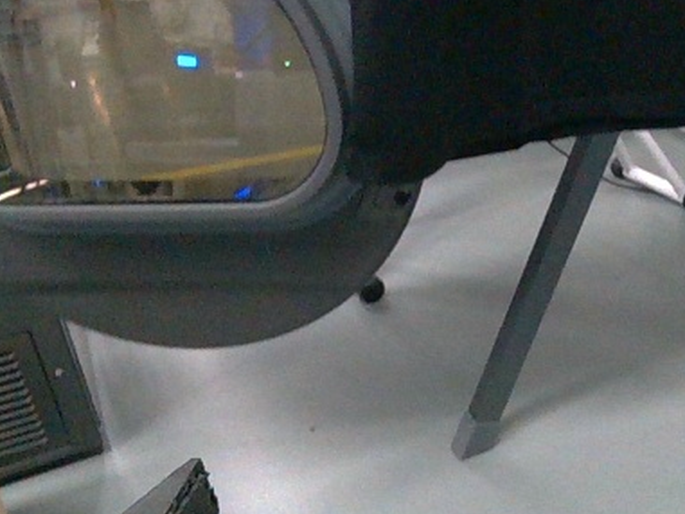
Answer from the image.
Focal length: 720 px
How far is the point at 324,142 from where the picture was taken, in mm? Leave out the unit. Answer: 617
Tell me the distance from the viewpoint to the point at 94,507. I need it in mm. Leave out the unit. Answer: 881
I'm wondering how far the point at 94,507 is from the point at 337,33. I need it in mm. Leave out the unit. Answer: 640
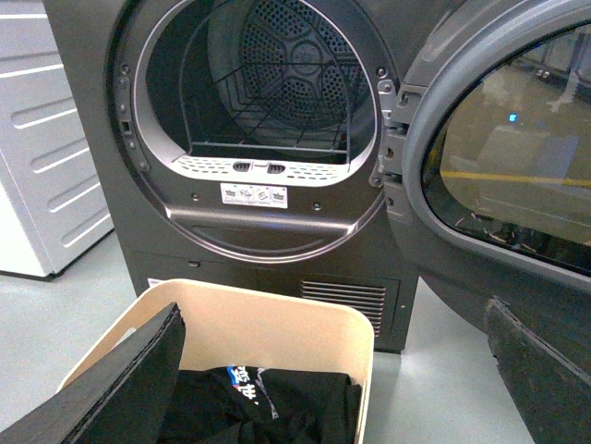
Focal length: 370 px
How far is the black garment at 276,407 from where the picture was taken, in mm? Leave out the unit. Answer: 583
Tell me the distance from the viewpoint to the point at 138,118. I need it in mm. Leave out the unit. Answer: 587
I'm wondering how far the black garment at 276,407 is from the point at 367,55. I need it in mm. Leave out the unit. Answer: 529
